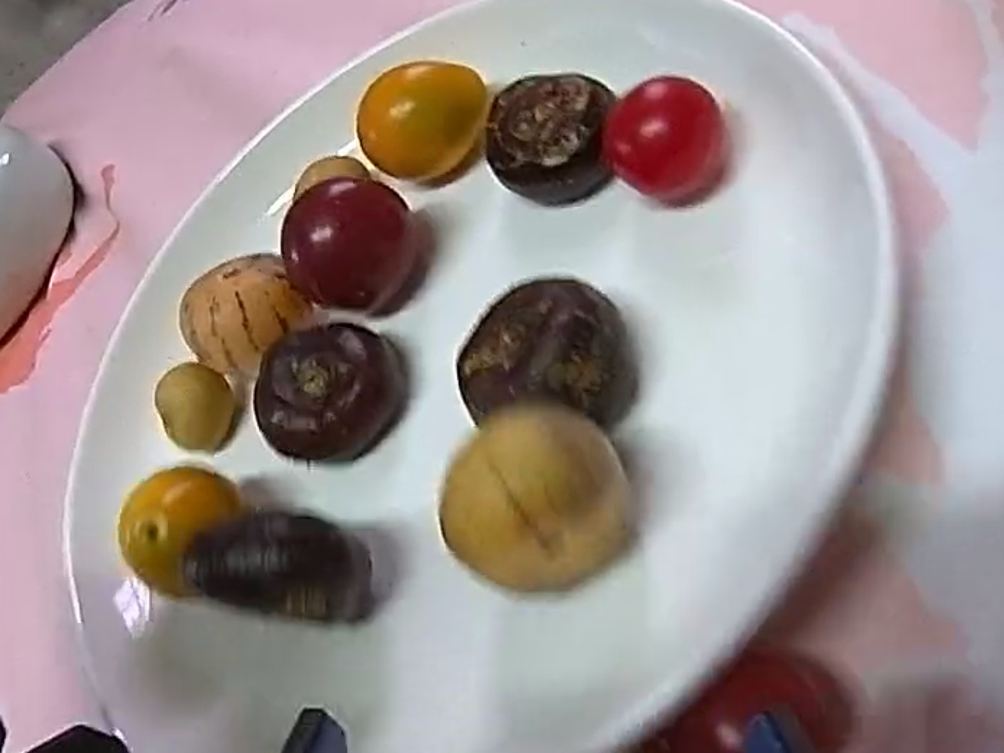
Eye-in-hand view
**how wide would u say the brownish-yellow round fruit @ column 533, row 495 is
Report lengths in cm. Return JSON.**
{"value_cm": 3.9}

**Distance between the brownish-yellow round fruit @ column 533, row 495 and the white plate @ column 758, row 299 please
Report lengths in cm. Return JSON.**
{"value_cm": 7.5}

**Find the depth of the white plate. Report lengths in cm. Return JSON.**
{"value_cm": 20.2}

